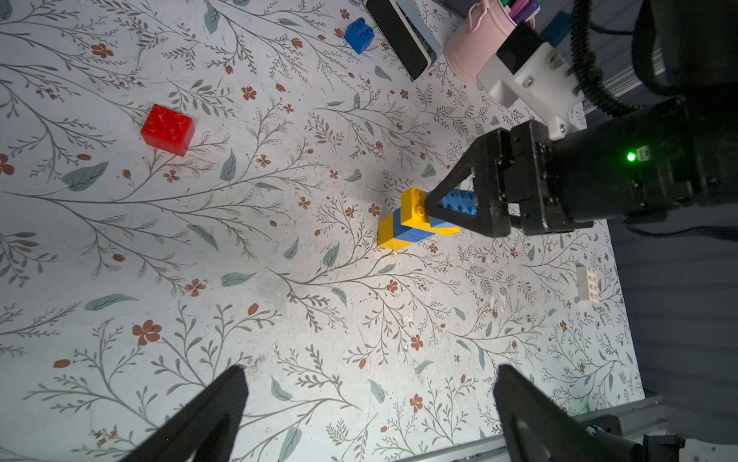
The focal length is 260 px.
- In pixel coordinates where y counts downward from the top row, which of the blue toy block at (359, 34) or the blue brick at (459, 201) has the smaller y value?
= the blue toy block
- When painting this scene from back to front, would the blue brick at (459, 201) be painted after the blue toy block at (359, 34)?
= yes
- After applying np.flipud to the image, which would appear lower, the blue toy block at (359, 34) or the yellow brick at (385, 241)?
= the blue toy block
